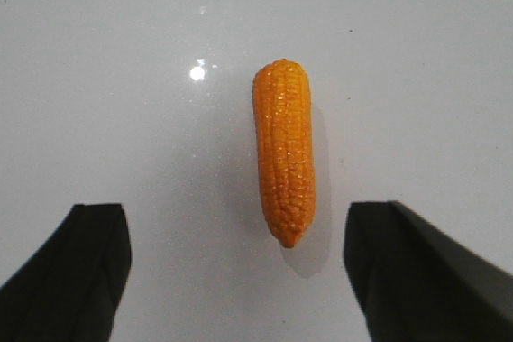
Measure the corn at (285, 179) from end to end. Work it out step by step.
True size ≈ 13.4 cm
Edge pixels: (280, 60), (289, 247)
Size in the image = √((289 − 280)² + (247 − 60)²) = 187 px
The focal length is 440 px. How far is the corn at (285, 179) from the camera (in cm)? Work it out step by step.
Depth = focal length × true size ÷ size in the image = 440 × 13.4 ÷ 187 = 31.5 cm
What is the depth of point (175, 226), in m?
0.339
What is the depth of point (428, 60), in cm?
36.0
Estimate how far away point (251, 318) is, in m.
0.305
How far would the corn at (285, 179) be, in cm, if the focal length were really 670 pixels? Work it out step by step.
Depth = focal length × true size ÷ size in the image = 670 × 13.4 ÷ 187 = 48.0 cm
